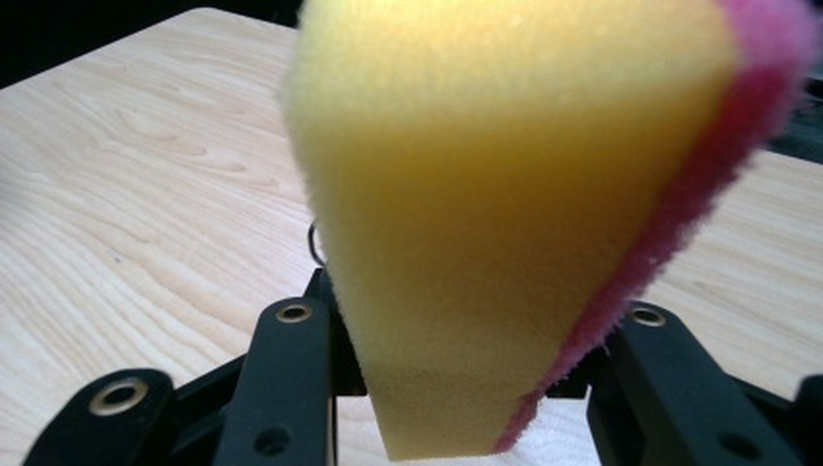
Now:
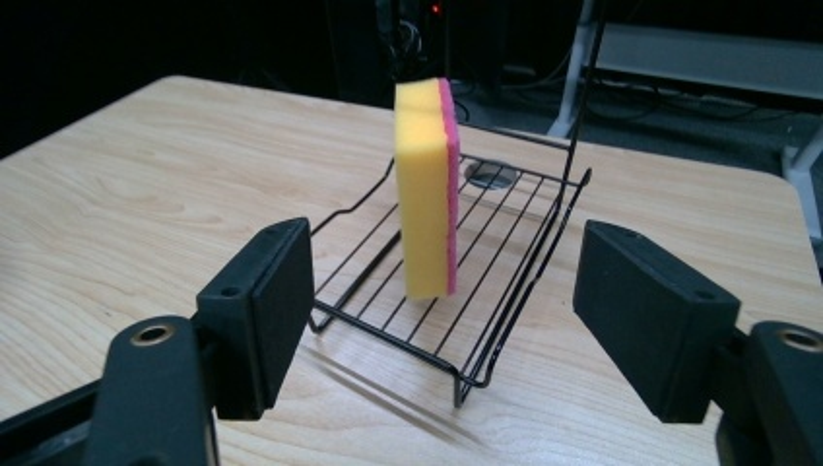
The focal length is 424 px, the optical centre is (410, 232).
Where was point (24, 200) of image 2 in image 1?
[40, 127]
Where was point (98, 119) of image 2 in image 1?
[122, 46]
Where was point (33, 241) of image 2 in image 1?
[46, 172]
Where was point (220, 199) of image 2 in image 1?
[245, 145]
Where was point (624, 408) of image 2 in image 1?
hidden
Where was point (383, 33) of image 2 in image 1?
out of view
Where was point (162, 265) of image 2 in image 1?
[178, 212]
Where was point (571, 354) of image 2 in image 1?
hidden
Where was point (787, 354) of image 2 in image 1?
on the gripper
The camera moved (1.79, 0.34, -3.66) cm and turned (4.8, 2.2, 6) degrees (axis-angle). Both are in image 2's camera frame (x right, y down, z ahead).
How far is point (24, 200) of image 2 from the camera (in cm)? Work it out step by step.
Same point in image 1: (40, 127)
Lens distortion: small
Without the rotation = (40, 127) rotated by (-4.8, -2.2, -6) degrees = (8, 202)
Disparity in x = 8 - 24 = -16 px
Pixels from centre = 8 - 410 = -402 px
Depth = (focal length × move right - pixels from centre × move ahead) / disparity = (424 × 1.79 - (-402) × (-3.66)) / (-16) = (758.96 - 1471.32) / (-16) = -712.36 / (-16) = 44.5 cm
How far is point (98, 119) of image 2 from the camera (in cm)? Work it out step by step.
Same point in image 1: (122, 46)
Lens distortion: small
Without the rotation = (122, 46) rotated by (-4.8, -2.2, -6) degrees = (91, 114)
Disparity in x = 91 - 98 = -7 px, too small to triangulate
Depth by eye ≈ 56.9 cm
